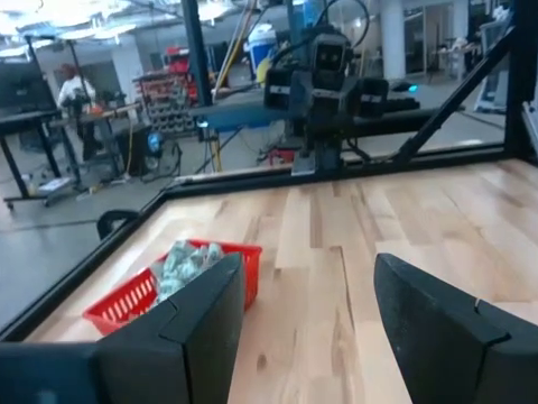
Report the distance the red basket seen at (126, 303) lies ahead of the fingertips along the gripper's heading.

189 millimeters in the pointing direction.

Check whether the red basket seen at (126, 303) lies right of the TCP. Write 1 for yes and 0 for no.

0

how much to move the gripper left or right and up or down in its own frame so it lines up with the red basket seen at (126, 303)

The gripper should go 152 millimeters left and 146 millimeters down.

